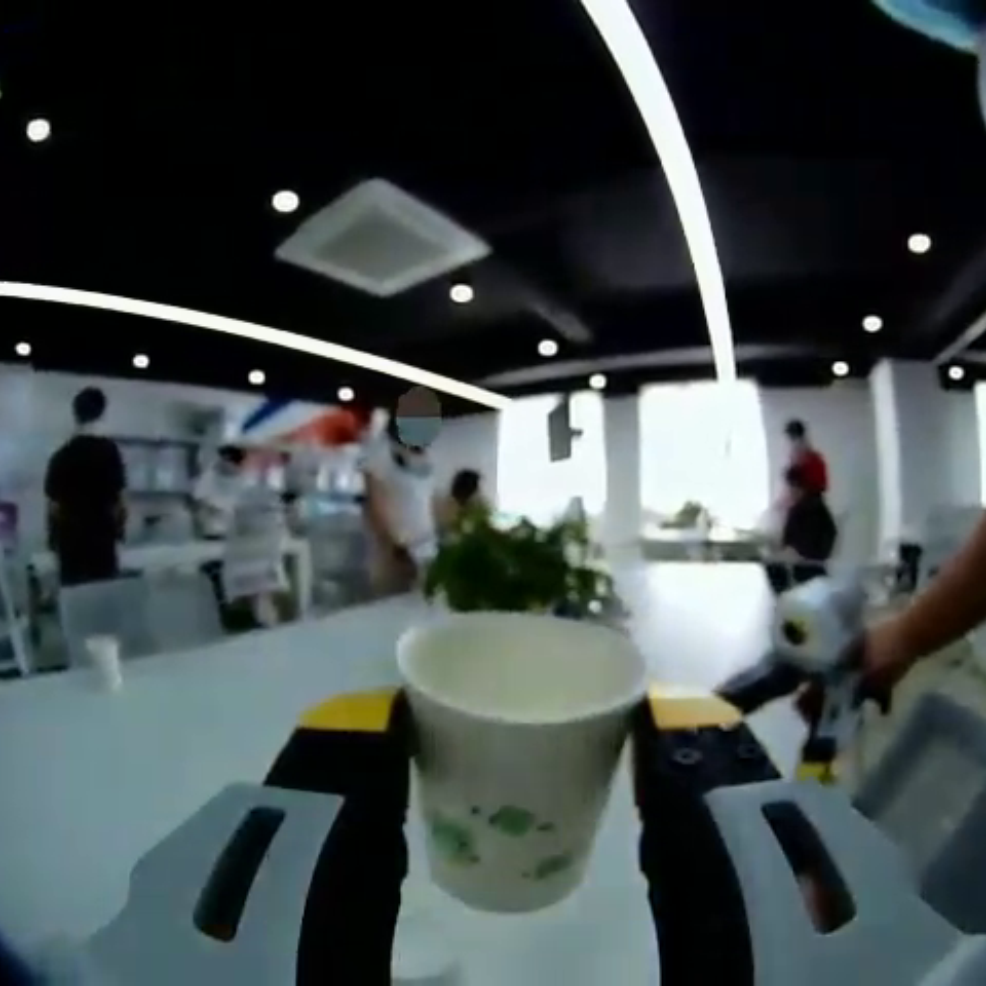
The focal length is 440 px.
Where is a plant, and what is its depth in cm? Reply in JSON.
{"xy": [516, 565], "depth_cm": 77.6}
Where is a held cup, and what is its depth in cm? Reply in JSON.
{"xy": [516, 756], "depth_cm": 8.1}
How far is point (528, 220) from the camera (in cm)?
228.8
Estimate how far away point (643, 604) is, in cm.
122.6
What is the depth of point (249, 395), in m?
4.59
